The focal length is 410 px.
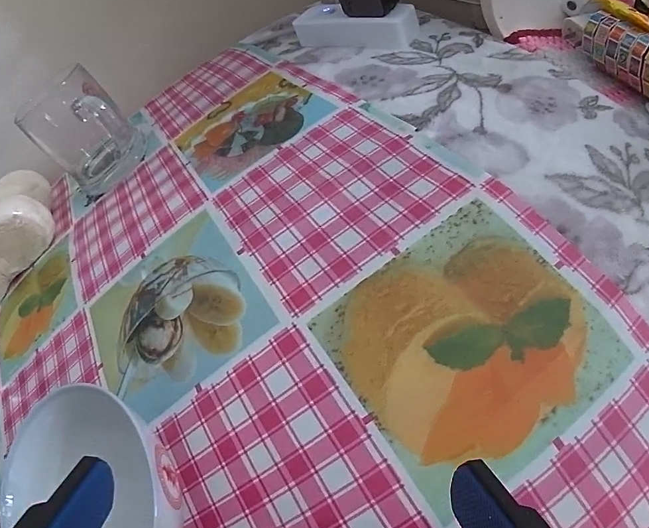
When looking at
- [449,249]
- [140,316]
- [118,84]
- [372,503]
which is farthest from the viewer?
[118,84]

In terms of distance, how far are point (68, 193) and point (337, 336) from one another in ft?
1.218

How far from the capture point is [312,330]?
19.5 cm

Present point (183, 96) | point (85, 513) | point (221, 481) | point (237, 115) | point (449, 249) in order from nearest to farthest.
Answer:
point (85, 513) < point (221, 481) < point (449, 249) < point (237, 115) < point (183, 96)

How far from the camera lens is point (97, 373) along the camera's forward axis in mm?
226

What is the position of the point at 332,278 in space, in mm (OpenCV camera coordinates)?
(4, 8, 209)

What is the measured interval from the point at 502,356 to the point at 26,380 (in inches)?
13.05

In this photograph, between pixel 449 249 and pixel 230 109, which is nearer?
pixel 449 249

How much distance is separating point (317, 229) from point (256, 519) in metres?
0.156

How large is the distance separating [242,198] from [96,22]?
1.132 feet

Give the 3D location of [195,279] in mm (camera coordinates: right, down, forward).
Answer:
(-78, 8, 240)

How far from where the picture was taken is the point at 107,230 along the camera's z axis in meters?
0.305

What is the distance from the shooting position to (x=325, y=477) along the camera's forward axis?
0.155m

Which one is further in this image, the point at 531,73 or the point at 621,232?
the point at 531,73

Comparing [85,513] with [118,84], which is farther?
[118,84]

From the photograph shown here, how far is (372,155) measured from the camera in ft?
0.826

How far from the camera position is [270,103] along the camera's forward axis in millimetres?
326

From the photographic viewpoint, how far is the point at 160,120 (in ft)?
1.282

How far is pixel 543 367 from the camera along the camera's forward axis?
15.2 cm

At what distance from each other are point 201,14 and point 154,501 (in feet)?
1.717

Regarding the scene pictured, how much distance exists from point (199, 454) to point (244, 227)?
0.452ft

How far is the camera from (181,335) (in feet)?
0.726

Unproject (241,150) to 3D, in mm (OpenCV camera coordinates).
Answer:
(-60, -87, 296)
